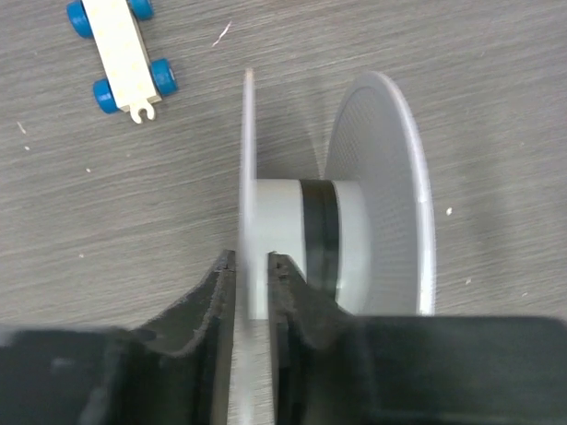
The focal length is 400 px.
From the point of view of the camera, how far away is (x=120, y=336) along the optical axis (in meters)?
0.033

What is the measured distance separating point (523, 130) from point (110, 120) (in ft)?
1.133

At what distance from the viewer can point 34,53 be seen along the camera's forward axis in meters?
0.322

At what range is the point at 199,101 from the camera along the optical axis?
329mm

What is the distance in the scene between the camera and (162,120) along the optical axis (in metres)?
0.328

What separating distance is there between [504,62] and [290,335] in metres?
0.348

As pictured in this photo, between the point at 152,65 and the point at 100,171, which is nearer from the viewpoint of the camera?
the point at 152,65

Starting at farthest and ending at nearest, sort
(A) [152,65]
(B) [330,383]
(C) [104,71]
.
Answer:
1. (C) [104,71]
2. (A) [152,65]
3. (B) [330,383]

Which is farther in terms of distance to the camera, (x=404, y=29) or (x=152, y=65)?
(x=404, y=29)

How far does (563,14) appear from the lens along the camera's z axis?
1.103 feet

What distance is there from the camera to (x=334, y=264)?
20.7 cm

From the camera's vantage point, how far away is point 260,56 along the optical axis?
1.079ft

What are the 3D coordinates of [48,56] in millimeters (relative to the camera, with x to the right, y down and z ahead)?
(-197, -131, 322)

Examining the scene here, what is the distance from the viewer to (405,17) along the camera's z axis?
33.2 centimetres

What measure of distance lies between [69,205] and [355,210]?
0.806 feet

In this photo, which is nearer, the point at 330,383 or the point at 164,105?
the point at 330,383

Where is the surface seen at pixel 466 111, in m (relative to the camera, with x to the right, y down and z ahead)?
(0.152, -0.084, 0.337)

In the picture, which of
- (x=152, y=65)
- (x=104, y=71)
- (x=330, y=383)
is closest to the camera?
(x=330, y=383)

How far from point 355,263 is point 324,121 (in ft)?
0.527

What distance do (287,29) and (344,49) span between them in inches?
1.97

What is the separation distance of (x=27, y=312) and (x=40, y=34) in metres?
0.236

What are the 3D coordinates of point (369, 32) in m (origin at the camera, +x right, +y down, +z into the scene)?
(0.070, -0.148, 0.331)

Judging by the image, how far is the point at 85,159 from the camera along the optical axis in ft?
1.073
